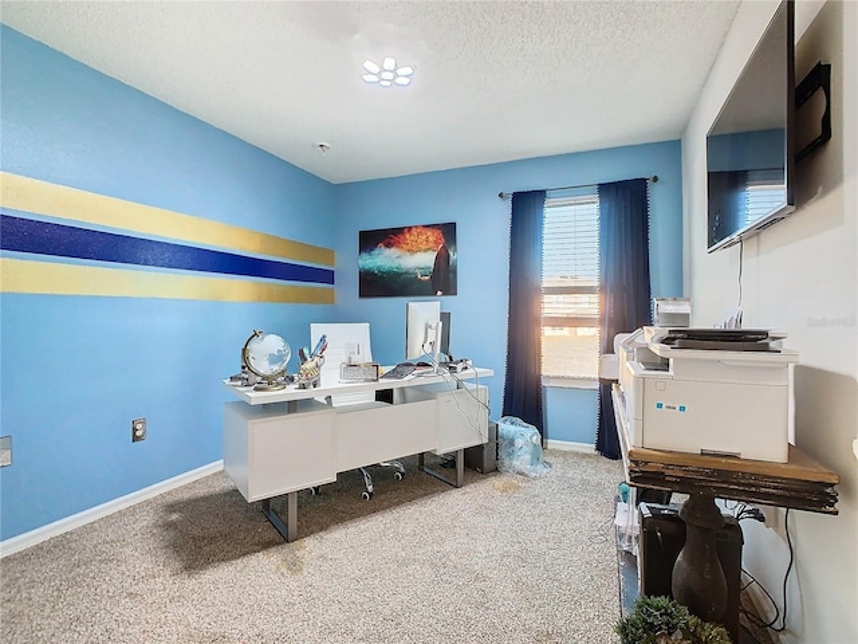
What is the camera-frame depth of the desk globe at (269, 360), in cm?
212.7
